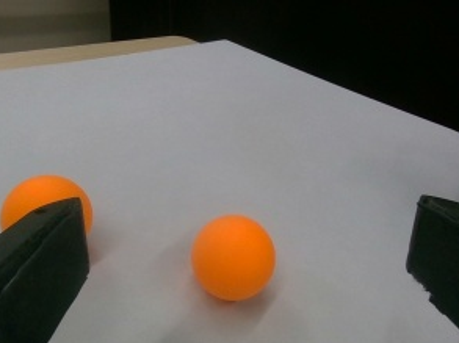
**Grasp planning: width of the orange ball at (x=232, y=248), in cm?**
3.8 cm.

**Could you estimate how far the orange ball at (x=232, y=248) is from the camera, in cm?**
14.8 cm.

